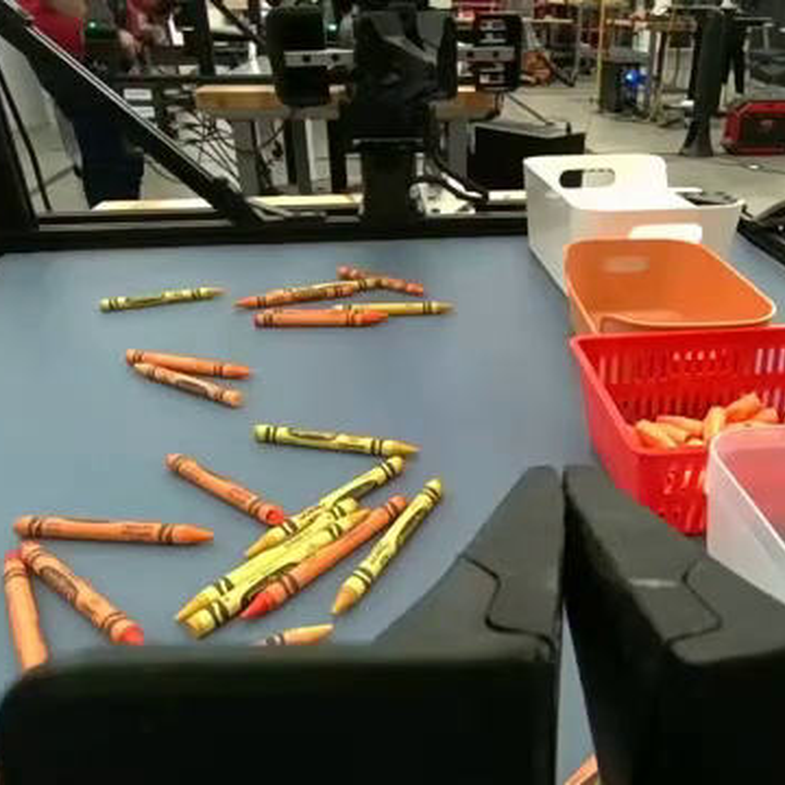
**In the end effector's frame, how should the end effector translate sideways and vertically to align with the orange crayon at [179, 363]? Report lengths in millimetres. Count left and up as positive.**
[+219, -88]

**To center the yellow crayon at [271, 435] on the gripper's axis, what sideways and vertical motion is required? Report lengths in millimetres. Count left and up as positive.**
[+135, -102]

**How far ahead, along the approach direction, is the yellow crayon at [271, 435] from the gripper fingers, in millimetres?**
258

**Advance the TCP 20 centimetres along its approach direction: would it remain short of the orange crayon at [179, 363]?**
yes

